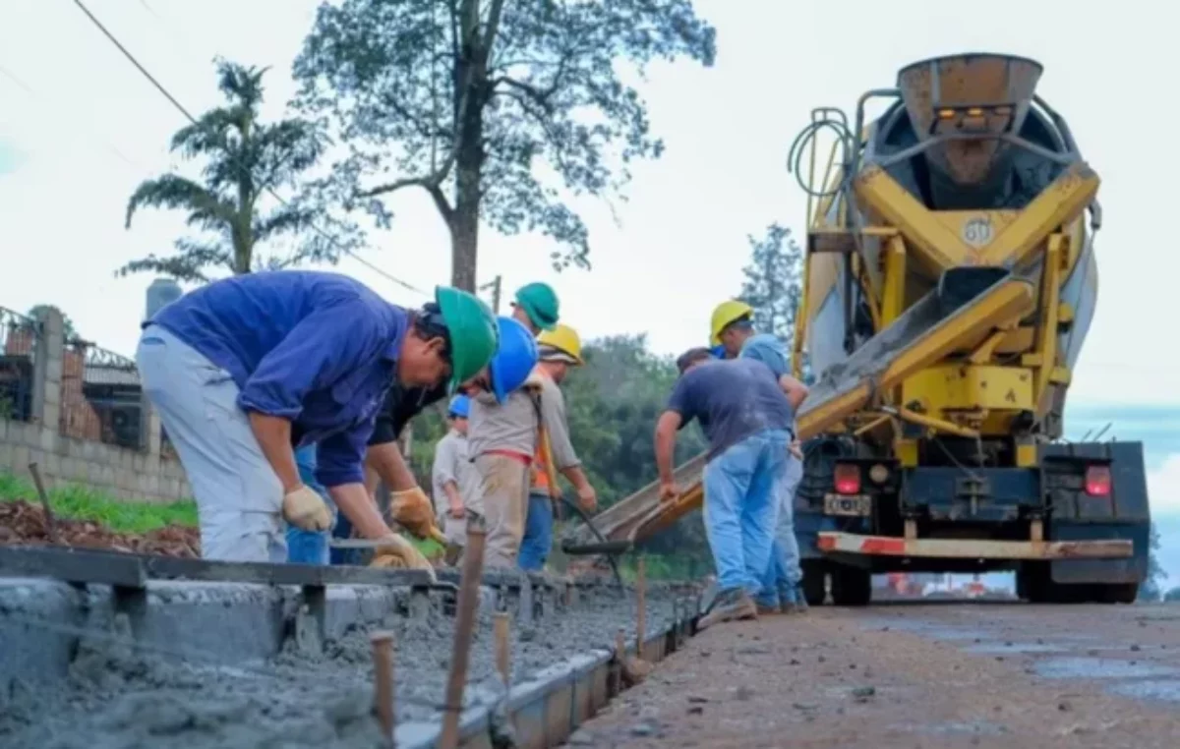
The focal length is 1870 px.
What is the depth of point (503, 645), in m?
4.078
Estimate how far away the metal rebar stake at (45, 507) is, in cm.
666.8
